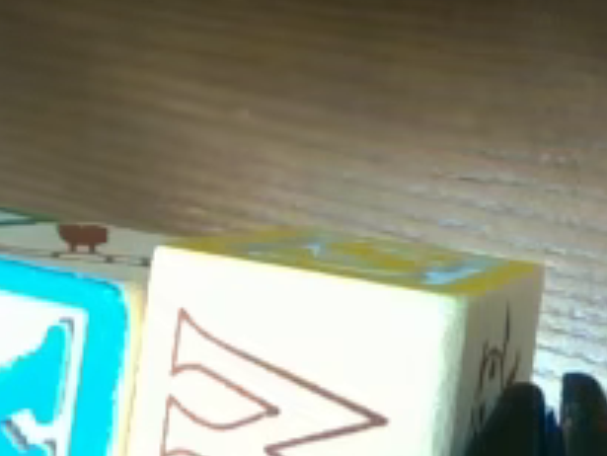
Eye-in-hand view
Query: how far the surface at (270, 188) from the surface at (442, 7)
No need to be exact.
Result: 5 centimeters
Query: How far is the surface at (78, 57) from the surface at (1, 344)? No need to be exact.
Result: 14 centimeters
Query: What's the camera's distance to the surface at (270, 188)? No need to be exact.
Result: 21 centimeters
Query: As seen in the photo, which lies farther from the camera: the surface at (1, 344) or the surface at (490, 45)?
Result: the surface at (490, 45)
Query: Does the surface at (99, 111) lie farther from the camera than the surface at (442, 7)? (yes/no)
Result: yes
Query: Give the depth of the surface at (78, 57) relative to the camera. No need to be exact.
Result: 23 centimeters
